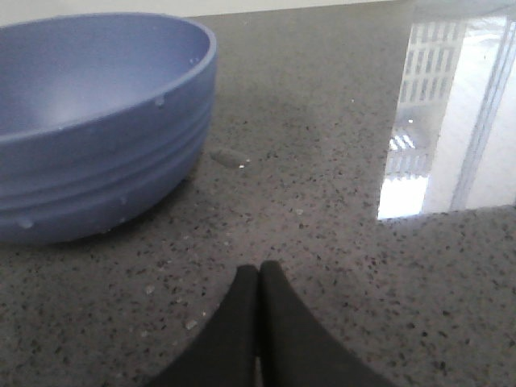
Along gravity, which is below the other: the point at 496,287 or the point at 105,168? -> point at 496,287
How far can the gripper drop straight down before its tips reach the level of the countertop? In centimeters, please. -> 3.1
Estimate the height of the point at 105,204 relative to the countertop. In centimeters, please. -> 3.6
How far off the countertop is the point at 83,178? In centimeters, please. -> 5.3
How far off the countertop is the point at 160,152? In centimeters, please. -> 5.2
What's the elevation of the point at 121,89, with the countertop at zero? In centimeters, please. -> 3.2
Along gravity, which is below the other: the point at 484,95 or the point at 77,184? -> point at 484,95
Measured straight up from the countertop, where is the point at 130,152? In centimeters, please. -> 5.8
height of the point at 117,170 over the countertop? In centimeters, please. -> 5.2
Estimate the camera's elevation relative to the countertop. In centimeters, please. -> 12.7
